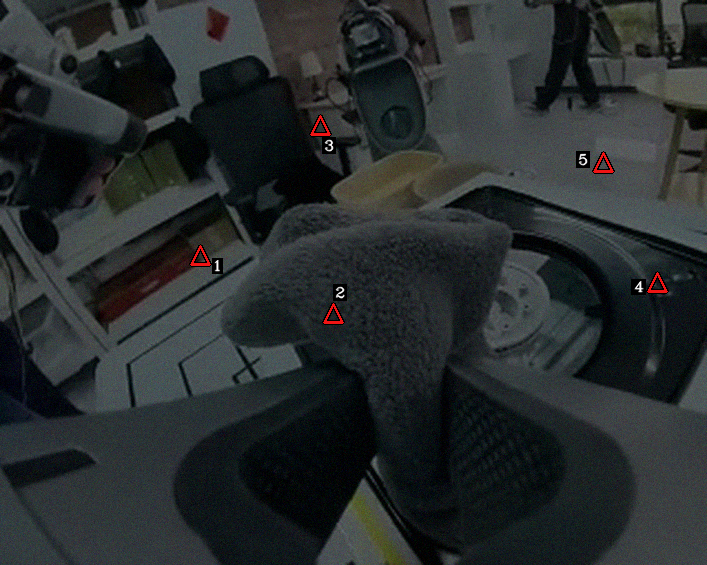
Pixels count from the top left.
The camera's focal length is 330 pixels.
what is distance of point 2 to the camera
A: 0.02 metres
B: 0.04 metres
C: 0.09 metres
C
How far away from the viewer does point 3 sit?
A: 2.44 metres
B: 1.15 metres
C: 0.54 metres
A
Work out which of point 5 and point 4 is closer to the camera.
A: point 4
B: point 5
A
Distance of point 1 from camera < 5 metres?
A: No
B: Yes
B
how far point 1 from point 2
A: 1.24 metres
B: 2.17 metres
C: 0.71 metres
B
